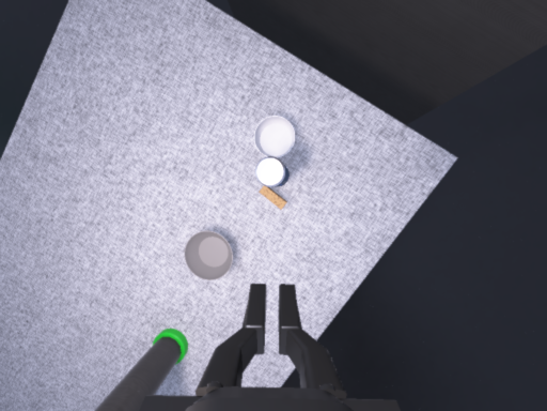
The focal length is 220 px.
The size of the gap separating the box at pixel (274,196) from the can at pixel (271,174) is 8 millimetres.
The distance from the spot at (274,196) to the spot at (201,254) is 234 millimetres.
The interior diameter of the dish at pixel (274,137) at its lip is 86 millimetres.
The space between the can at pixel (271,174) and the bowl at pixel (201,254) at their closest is 158 millimetres.
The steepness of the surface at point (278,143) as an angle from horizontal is 0 deg.
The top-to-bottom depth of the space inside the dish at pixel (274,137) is 29 millimetres.
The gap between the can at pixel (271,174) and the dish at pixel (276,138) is 9 millimetres.
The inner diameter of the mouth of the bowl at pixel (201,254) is 114 millimetres.
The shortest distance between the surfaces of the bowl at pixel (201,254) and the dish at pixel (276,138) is 203 millimetres.
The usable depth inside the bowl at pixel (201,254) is 30 millimetres.
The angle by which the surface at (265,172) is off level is 0 deg.
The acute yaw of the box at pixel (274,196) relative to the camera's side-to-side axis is 38 deg.
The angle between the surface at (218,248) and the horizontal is 0 deg.
